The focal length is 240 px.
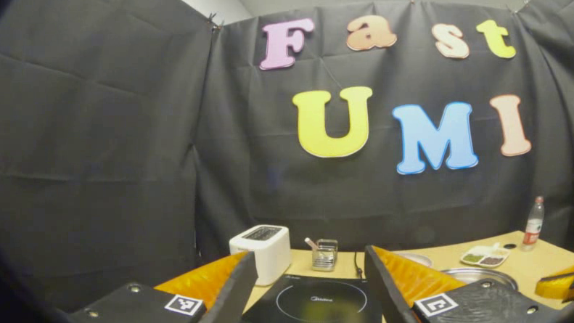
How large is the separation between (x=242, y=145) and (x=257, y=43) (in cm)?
66.3

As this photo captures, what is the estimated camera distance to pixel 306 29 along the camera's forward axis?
1.063 metres

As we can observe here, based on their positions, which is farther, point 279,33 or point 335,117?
point 279,33

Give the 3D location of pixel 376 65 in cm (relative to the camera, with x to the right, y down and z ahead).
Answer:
(41.7, -50.6, 94.1)

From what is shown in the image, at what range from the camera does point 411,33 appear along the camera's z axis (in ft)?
2.975

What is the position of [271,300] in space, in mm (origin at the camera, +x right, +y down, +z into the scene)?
(-50, 392, 477)

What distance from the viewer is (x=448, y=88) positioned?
82.2 cm

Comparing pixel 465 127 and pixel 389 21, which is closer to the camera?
pixel 465 127

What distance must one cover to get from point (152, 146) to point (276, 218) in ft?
2.127

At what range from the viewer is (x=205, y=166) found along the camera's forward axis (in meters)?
1.104

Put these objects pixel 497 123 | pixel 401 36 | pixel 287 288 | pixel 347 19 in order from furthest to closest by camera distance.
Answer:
pixel 347 19 > pixel 401 36 > pixel 497 123 > pixel 287 288

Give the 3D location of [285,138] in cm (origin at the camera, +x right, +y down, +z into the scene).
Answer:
(-0.7, -11.3, 102.5)

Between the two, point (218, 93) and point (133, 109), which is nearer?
point (133, 109)

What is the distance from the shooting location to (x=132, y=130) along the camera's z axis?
80.9 cm

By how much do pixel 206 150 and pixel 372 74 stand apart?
35.63 inches

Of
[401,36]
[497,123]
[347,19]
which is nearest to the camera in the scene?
[497,123]

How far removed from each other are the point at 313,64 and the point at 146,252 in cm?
124.3

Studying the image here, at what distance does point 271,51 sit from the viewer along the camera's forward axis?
111.7 centimetres

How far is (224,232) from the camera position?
41.32 inches

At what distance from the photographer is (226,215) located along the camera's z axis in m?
1.053

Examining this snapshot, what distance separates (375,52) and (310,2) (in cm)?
164.4

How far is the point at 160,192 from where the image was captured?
0.900m

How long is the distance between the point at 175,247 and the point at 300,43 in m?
1.281
